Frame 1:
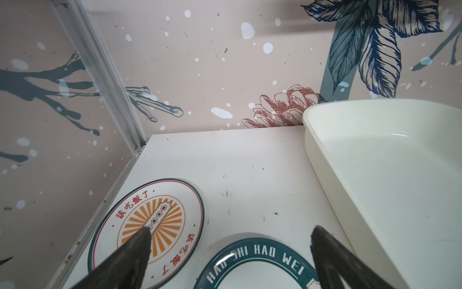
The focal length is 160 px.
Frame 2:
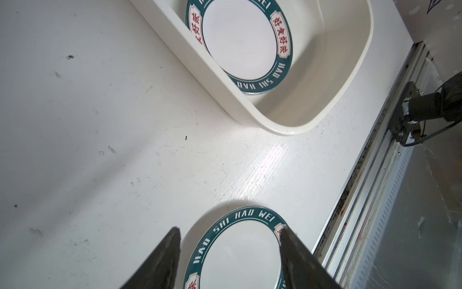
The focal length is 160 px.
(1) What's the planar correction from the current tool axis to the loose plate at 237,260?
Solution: Adjust 13 millimetres to the right and 164 millimetres down.
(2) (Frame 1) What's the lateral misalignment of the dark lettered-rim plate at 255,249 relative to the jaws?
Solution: 40 millimetres to the right to line up with the dark lettered-rim plate at 255,249.
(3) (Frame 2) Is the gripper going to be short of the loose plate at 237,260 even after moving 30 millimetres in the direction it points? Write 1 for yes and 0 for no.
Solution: 1
